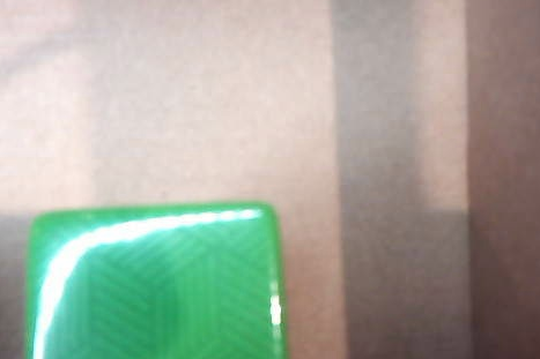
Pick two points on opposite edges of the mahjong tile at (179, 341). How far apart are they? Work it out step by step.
Actual size ≈ 3.0 cm
Endpoints: (27, 341), (285, 341)
Size in the image = 285 − 27 = 258 px
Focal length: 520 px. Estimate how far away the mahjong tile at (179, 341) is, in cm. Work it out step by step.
Depth = focal length × actual size / size in the image = 520 × 3.0 / 258 = 6.0 cm
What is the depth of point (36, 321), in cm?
6.1
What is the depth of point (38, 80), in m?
0.10
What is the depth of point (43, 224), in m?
0.06
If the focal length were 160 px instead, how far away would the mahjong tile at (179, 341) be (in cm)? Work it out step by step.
Depth = focal length × actual size / size in the image = 160 × 3.0 / 258 = 1.9 cm
